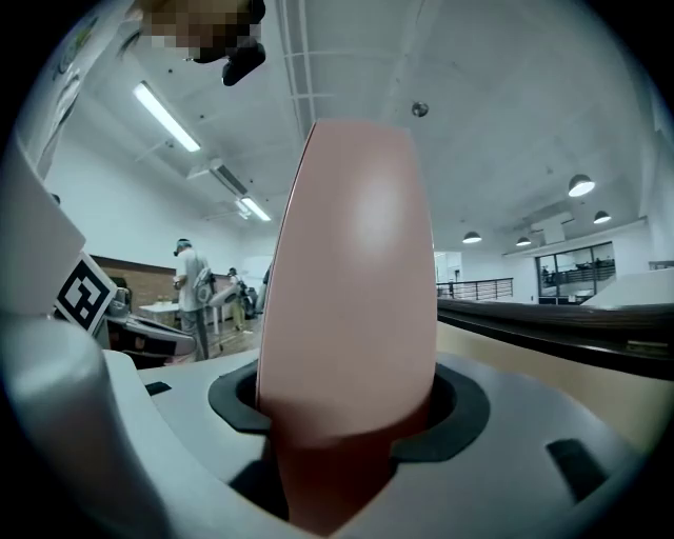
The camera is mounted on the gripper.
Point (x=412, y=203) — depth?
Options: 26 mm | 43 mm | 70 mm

70 mm

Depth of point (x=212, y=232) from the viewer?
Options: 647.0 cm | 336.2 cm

336.2 cm

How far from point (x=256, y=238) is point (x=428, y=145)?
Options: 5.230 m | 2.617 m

5.230 m

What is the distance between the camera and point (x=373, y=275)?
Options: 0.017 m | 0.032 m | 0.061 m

0.061 m

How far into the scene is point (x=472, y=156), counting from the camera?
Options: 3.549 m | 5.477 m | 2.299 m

2.299 m

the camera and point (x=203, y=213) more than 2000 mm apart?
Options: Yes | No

Yes

